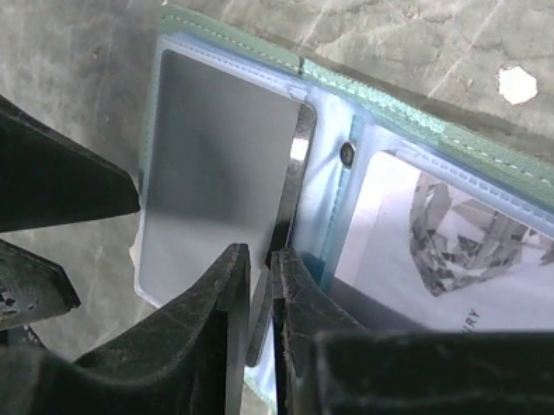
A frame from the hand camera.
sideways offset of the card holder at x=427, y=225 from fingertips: right: 3.3 cm
